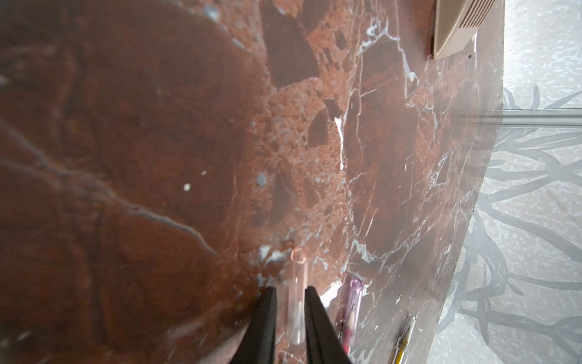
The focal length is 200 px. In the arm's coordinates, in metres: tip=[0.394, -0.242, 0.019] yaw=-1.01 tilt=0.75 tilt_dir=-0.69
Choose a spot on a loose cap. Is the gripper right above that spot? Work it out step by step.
Loose cap: at (298, 271)
Spot straight below the gripper: (280, 288)
Offset right in the image ≈ 0.010 m
Offset up in the image ≈ 0.006 m
Image right, in the arm's axes = (cos(yaw), sin(yaw)) = (cos(-1.01), sin(-1.01)) = (0.532, -0.847)
Image up, in the arm's axes = (-sin(yaw), cos(yaw)) = (0.847, 0.532)
Move = offset right × image right + offset up × image up = 0.010 × (0.532, -0.847) + 0.006 × (0.847, 0.532) = (0.010, -0.005) m
Target = tip + move = (0.394, -0.242) + (0.010, -0.005) = (0.404, -0.247) m
Distance to move = √(0.010² + (-0.005)²) = 0.011 m
Lined up (within 0.02 m)? 0.011 < 0.02, so yes
